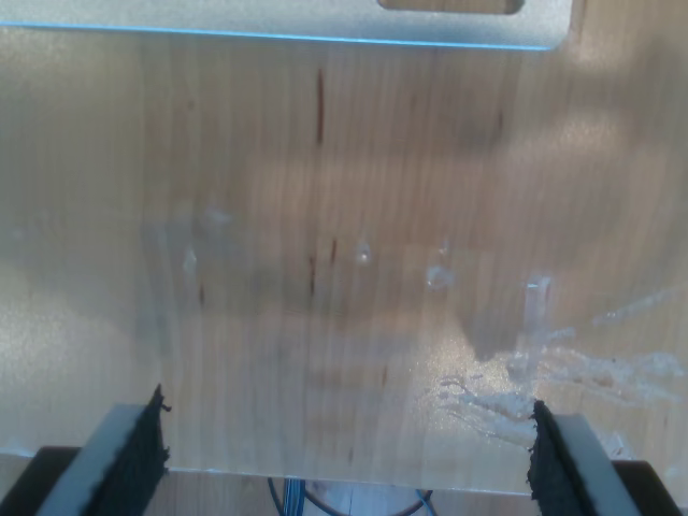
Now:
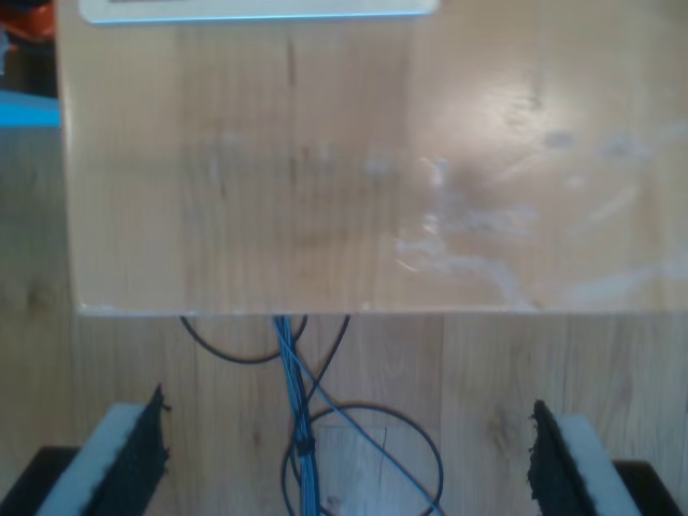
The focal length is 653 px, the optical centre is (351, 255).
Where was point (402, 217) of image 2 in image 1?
[474, 355]
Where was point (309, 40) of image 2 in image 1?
[353, 76]
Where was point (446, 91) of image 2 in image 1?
[567, 173]
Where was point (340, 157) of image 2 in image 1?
[386, 259]
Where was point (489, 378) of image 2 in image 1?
hidden
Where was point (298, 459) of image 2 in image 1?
hidden
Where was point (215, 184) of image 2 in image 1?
[190, 284]
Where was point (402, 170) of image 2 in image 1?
[482, 286]
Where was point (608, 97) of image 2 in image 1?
out of view
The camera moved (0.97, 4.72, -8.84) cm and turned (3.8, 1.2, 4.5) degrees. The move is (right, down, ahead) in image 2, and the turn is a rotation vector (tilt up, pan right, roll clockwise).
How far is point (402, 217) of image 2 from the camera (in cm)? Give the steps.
Match in image 1: (474, 355)
Lens distortion: small
With the camera's turn undone = (474, 355) rotated by (-3.8, -1.2, -4.5) degrees = (471, 390)
Parallax in y = 390 - 217 = 173 px
Pixels from centre = 390 - 255 = 135 px
Depth = (focal length * move down - pixels from centre * move ahead) / parallax = (653 * 4.72 - 135 * (-8.84)) / 173 = (3082.16 - (-1193.4)) / 173 = 4275.56 / 173 = 24.7 cm
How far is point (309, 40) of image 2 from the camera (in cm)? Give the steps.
Match in image 1: (353, 76)
Lens distortion: small
With the camera's turn undone = (353, 76) rotated by (-3.8, -1.2, -4.5) degrees = (327, 123)
Parallax in y = 123 - 40 = 83 px
Pixels from centre = 123 - 255 = -132 px
Depth = (focal length * move down - pixels from centre * move ahead) / parallax = (653 * 4.72 - (-132) * (-8.84)) / 83 = (3082.16 - 1166.88) / 83 = 1915.28 / 83 = 23.1 cm
